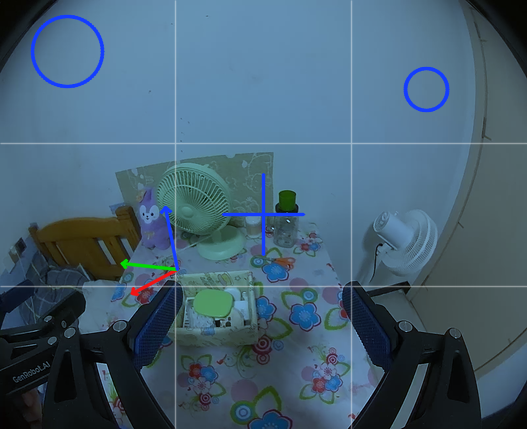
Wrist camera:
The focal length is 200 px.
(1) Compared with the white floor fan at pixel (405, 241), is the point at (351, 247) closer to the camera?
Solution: no
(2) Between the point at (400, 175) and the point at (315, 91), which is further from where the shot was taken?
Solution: the point at (400, 175)
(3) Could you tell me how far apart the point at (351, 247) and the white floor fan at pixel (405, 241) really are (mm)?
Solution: 303 millimetres
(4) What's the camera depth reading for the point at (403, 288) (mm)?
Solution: 1251 millimetres
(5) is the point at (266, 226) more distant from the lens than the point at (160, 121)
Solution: yes
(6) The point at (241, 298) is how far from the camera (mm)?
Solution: 492 millimetres
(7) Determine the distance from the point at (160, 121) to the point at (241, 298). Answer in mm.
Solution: 590 millimetres
